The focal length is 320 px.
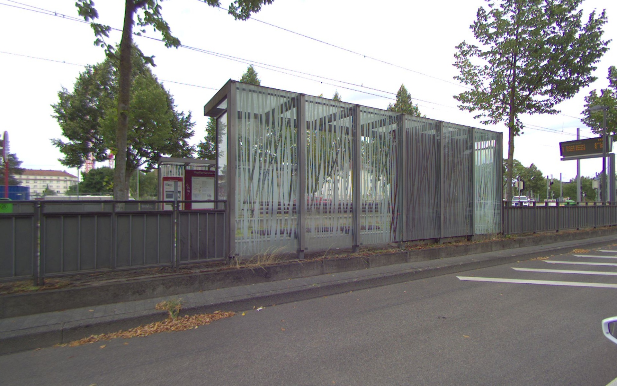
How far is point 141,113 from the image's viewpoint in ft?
45.1

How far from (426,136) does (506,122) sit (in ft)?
12.9

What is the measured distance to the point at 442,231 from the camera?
289 inches

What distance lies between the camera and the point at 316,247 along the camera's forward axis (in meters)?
6.15

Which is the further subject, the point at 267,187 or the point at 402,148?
the point at 402,148

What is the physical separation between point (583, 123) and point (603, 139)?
441cm

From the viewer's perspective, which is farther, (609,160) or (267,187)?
(609,160)

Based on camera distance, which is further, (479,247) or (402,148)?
(479,247)

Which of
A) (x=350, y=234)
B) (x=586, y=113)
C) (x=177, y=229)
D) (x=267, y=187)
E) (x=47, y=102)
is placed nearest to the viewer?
(x=177, y=229)

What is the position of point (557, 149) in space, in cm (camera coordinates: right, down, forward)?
(1096, -197, 1407)

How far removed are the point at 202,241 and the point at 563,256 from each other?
8.49 metres

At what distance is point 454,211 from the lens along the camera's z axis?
768cm

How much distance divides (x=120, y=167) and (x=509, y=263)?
761 cm

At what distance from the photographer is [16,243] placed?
11.5 feet

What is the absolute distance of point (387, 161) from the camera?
6633 millimetres

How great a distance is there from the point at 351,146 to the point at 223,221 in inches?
106

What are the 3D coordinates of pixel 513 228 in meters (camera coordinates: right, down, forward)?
(5.63, 0.89, 8.78)

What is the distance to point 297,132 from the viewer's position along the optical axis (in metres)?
5.29

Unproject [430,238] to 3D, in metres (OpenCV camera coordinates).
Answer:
(2.75, 0.96, 7.25)

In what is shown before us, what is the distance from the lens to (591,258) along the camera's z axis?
752 cm

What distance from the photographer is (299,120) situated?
5.31 m

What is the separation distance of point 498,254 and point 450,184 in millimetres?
1830

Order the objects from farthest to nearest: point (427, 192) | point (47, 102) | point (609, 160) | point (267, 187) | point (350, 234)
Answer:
1. point (47, 102)
2. point (609, 160)
3. point (427, 192)
4. point (350, 234)
5. point (267, 187)
